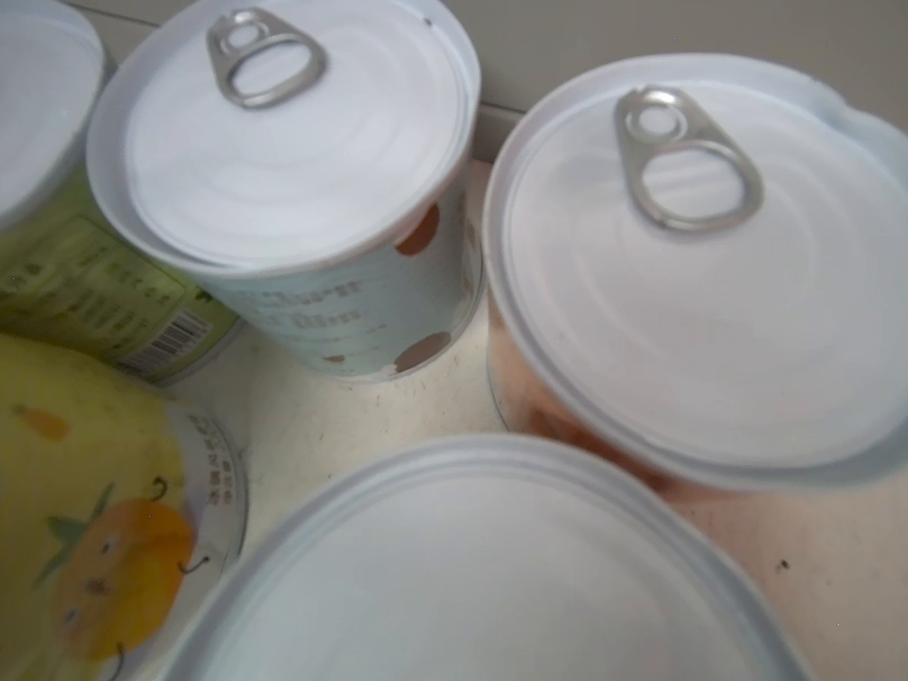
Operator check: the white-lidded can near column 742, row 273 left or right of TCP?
Right.
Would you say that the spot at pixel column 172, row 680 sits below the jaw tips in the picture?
Yes.
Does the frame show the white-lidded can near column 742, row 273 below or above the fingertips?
Above.
